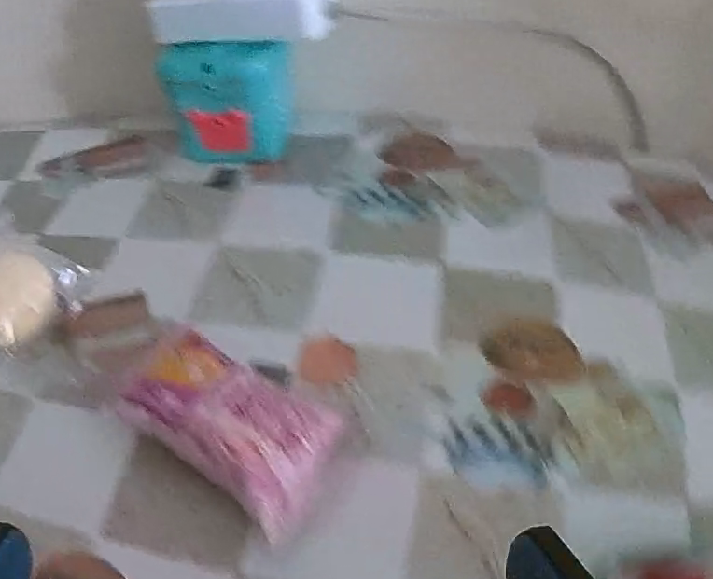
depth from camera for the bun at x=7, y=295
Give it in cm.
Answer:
around 27.2 cm
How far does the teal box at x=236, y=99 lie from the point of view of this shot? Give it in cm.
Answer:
around 35.1 cm
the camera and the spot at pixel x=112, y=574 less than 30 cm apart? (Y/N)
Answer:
Y
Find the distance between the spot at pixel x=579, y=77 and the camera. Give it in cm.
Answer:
around 38.6 cm
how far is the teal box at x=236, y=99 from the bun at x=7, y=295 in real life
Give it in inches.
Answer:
around 7.3 in
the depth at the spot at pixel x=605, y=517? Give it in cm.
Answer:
around 22.6 cm
